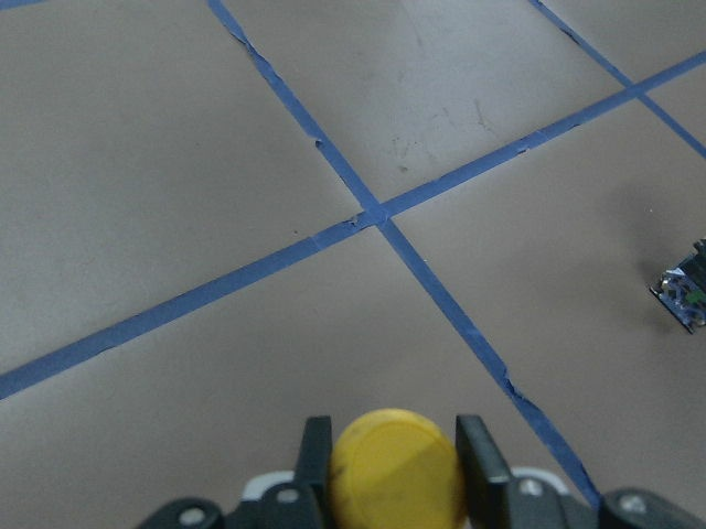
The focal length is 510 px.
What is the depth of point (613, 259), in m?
0.292
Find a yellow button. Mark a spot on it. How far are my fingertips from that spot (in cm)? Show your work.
Where the fingertips would meet: at (392, 449), depth ≈ 16.0 cm
Yellow button: at (395, 467), depth ≈ 13.3 cm
Ahead = object depth − fingertip depth = 13.3 − 16.0 = -2.7 cm
Right of the fingertips ≈ -0.1 cm
Down from the fingertips ≈ -0.5 cm
Distance = √(ahead² + right² + down²) = √((-2.7)² + (-0.1)² + (-0.5)²) = 2.7 cm
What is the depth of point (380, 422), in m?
0.142
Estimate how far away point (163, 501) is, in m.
0.196
